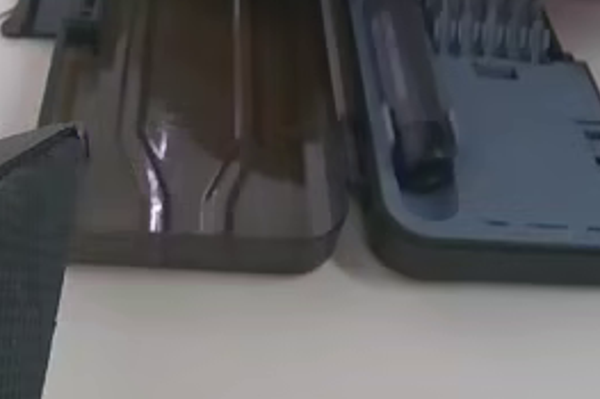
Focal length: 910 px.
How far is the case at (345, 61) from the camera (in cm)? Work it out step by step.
True size ≈ 16.4 cm
Opposite edges: (54, 46), (590, 75)
Size in pixels = sqrt((590 - 54)^2 + (75 - 46)^2) = 537 px
Distance = focal length * true size / size in pixels = 910 * 16.4 / 537 = 27.8 cm
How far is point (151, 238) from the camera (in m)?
0.221
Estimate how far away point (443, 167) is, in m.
0.235
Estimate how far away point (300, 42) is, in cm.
28.2
